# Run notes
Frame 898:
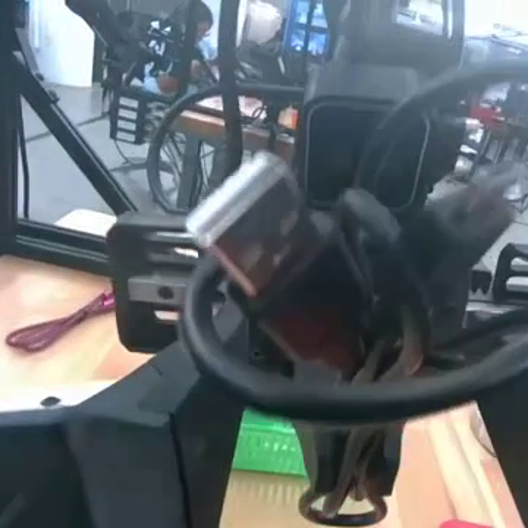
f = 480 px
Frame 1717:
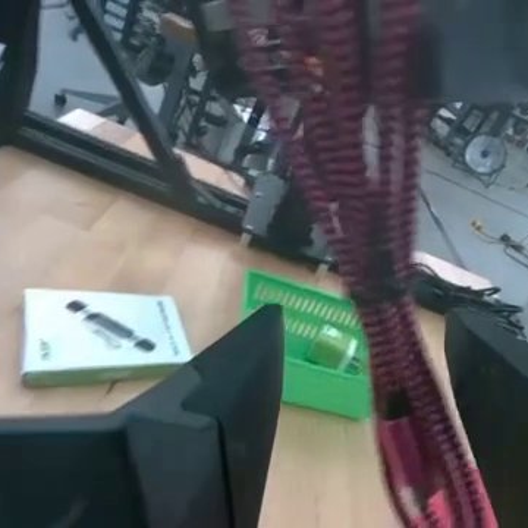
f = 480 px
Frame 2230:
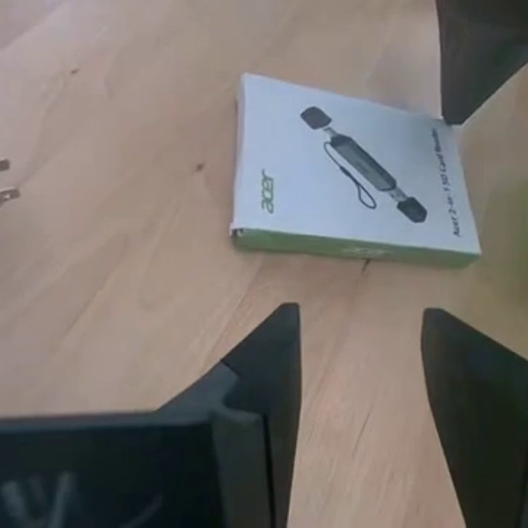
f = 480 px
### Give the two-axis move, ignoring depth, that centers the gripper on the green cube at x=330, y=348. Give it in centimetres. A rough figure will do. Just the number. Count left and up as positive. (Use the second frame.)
(1, -18)

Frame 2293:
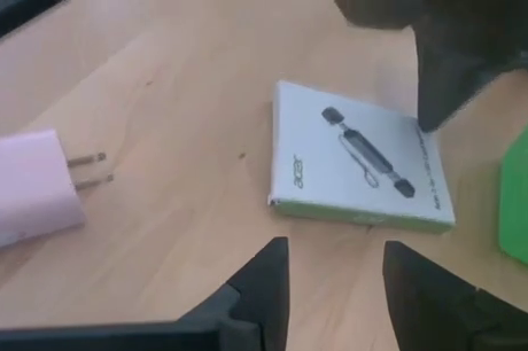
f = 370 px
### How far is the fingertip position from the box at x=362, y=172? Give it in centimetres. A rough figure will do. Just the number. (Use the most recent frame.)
12

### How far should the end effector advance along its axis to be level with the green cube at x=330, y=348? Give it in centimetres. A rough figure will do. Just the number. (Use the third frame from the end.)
30

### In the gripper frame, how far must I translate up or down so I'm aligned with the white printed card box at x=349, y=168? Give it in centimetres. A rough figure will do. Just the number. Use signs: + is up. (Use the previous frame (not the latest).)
2

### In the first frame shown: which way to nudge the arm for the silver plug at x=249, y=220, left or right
left

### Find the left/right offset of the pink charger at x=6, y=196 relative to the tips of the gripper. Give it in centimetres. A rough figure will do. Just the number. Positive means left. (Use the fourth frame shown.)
13

